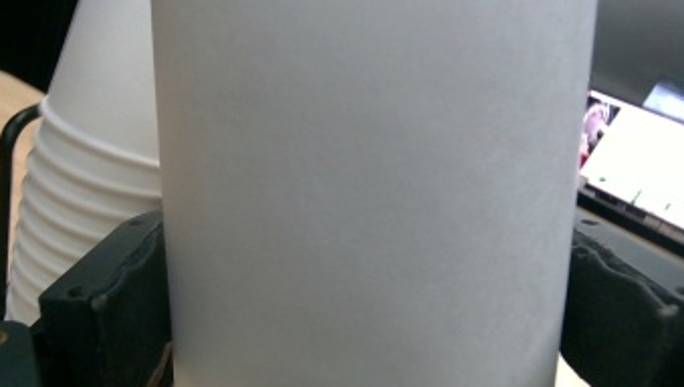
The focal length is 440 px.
Q1. Can you tell if the lit screen at <664, 164> is closer to the camera than the spot at <523, 71>?
[a] Yes
[b] No
A1. [b]

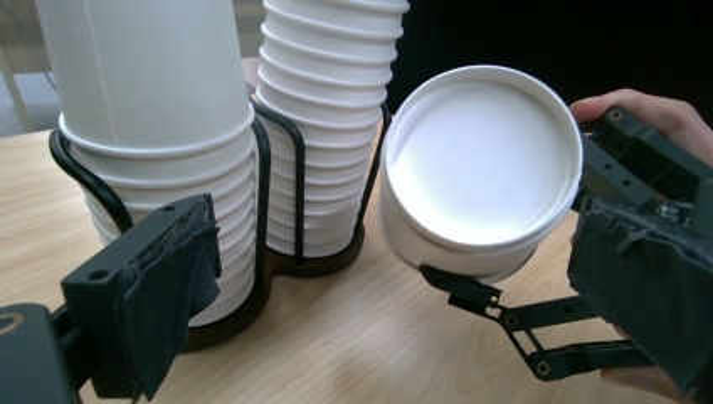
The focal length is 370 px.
Q2. Can you tell if the spot at <406, 292> is closer to the camera than the spot at <675, 266>?
[a] Yes
[b] No
A2. [b]

